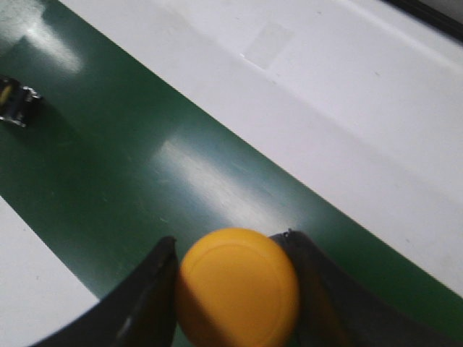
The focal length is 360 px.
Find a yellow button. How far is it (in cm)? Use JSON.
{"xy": [236, 290], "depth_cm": 9.2}
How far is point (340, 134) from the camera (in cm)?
31.4
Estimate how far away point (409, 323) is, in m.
0.07
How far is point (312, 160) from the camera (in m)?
0.31
